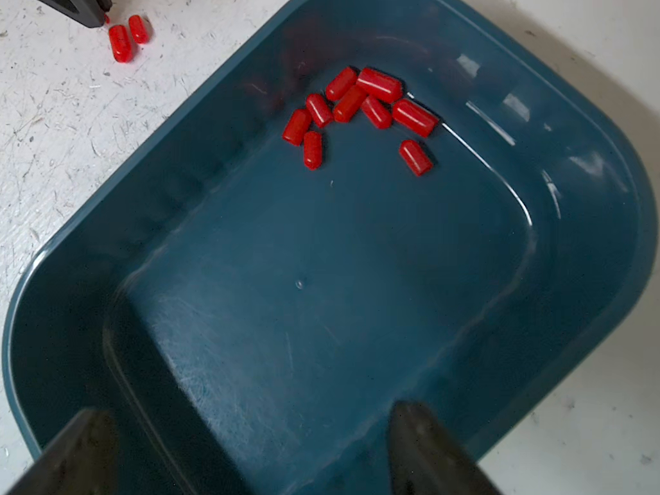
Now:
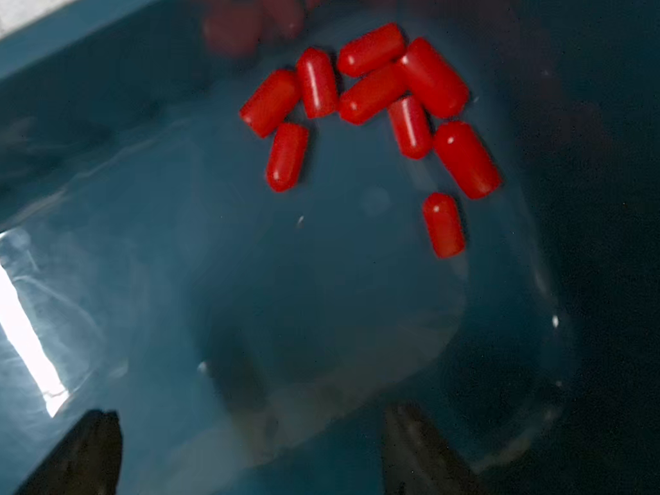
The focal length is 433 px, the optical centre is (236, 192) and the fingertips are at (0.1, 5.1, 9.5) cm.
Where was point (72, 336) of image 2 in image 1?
[225, 283]
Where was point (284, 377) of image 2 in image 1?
[353, 276]
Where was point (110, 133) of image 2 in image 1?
[221, 164]
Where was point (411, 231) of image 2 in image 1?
[400, 166]
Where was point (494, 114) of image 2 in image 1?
[422, 87]
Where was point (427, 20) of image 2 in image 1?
[366, 57]
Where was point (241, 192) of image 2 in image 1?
[296, 176]
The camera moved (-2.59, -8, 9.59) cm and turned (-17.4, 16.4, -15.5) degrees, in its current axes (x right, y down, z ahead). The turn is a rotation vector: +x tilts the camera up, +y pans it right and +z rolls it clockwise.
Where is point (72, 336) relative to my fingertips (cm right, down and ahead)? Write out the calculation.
Match in image 1: (225, 283)
Lens distortion: small
Corrected for the turn = (225, 283) rotated by (17.4, -16.4, 15.5) degrees = (91, 128)
Disparity in y = 128 − 336 = -208 px
Pixels from centre = 128 − 192 = -64 px
Depth = (focal length × move down − pixels from centre × move ahead) ÷ disparity = (433 × (-8) − (-64) × 9.59) ÷ (-208) = (-3464 − (-613.76)) ÷ (-208) = -2850.24 ÷ (-208) = 13.7 cm
Right of the camera ≈ -5.2 cm
Down from the camera ≈ 4.3 cm
Offset = (right, down, depth) − fingertips = (-5.2, 4.3, 13.7) − (0.1, 5.1, 9.5) = (-5.3, -0.8, 4.2) cm
Is that point where the fingertips would close? no
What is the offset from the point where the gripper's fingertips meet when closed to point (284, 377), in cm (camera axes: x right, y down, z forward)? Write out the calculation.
Match in image 1: (353, 276)
Lens distortion: small
Corrected for the turn = (353, 276) rotated by (17.4, -16.4, 15.5) degrees = (218, 154)
Disparity in y = 154 − 377 = -223 px
Pixels from centre = 154 − 192 = -38 px
Depth = (focal length × move down − pixels from centre × move ahead) ÷ disparity = (433 × (-8) − (-38) × 9.59) ÷ (-223) = (-3464 − (-364.42)) ÷ (-223) = -3099.58 ÷ (-223) = 13.9 cm
Right of the camera ≈ 1.5 cm
Down from the camera ≈ 5.5 cm
Offset = (right, down, depth) − fingertips = (1.5, 5.5, 13.9) − (0.1, 5.1, 9.5) = (1.4, 0.4, 4.4) cm
Is that point where the fingertips would close? no
